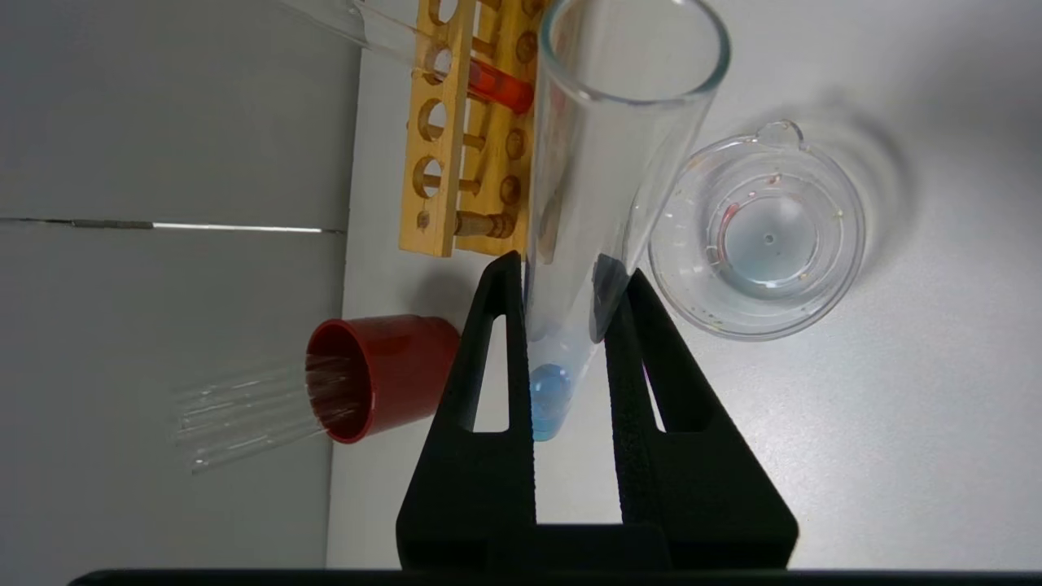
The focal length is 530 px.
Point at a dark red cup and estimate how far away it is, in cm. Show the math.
Pixel: (400, 347)
Edges: (380, 317), (387, 428)
Size in the image = √((387 - 380)² + (428 - 317)²) = 111 px
True size ≈ 7.3 cm
Distance from the camera = focal length × true size / size in the image = 530 × 7.3 / 111 = 34.9 cm
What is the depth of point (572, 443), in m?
0.338
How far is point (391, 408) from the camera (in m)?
0.335
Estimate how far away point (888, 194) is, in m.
0.226
